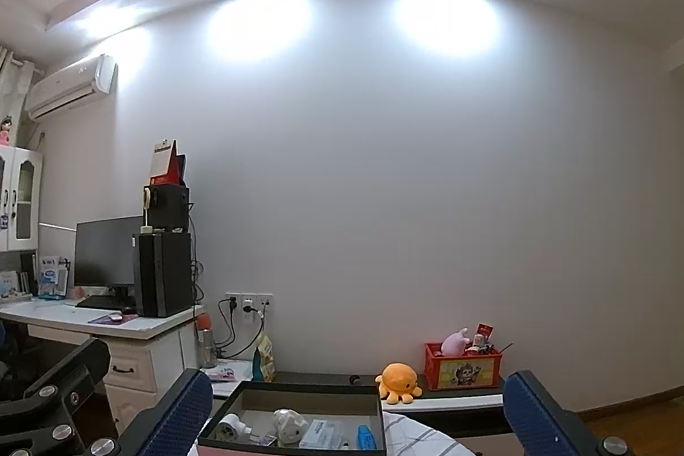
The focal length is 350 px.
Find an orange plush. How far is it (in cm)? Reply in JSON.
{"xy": [398, 382], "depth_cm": 133.9}
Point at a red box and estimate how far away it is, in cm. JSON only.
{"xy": [470, 370], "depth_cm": 141.5}
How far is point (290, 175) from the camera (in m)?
1.585
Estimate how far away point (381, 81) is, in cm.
153.9
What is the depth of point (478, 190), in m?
1.572
